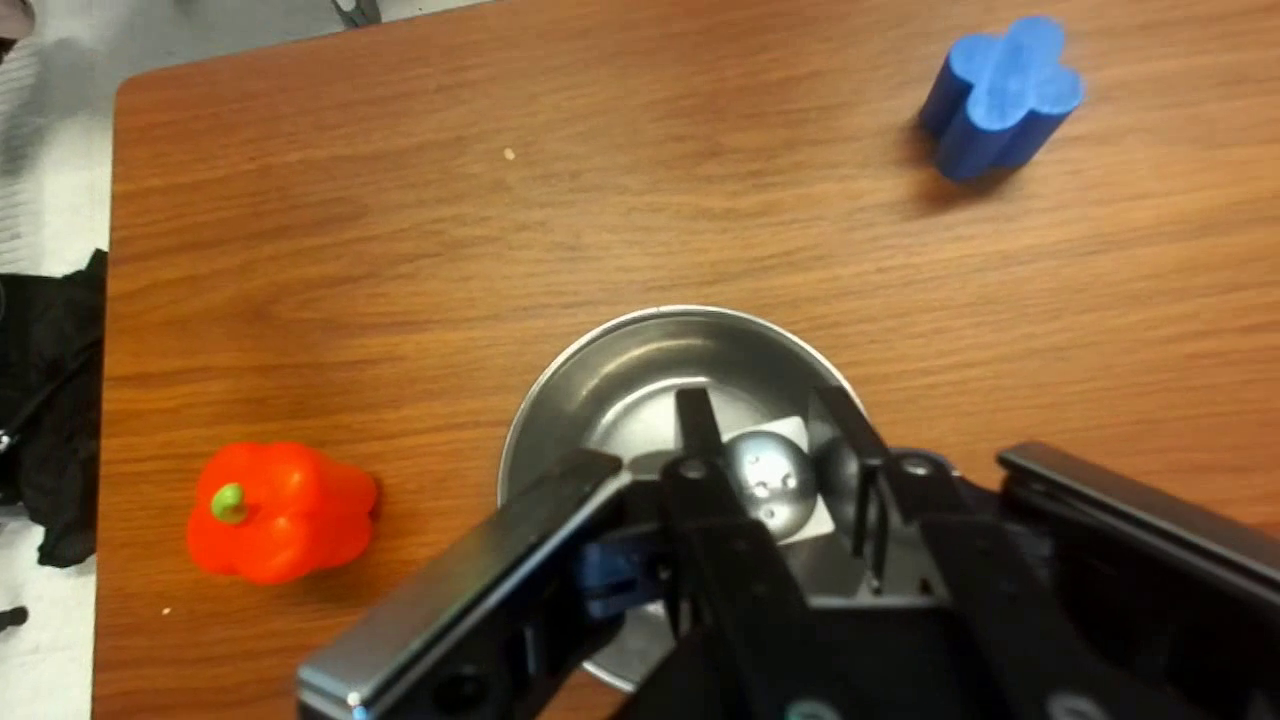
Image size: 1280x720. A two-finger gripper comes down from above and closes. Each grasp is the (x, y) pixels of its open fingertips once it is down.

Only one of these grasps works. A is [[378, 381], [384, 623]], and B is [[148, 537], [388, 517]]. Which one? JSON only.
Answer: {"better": "B", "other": "misses"}

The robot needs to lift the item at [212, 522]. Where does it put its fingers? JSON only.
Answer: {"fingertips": [[157, 557], [375, 464]]}

